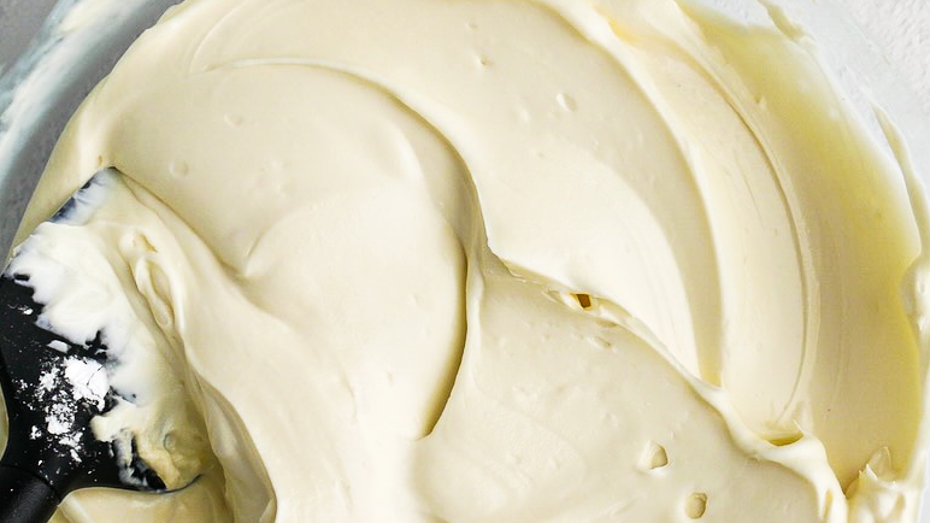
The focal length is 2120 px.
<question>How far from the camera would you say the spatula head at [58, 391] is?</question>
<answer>37.7 centimetres.</answer>
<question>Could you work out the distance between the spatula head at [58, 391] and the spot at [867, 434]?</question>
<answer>14.9 centimetres.</answer>
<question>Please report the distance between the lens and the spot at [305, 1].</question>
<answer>39.8 centimetres.</answer>
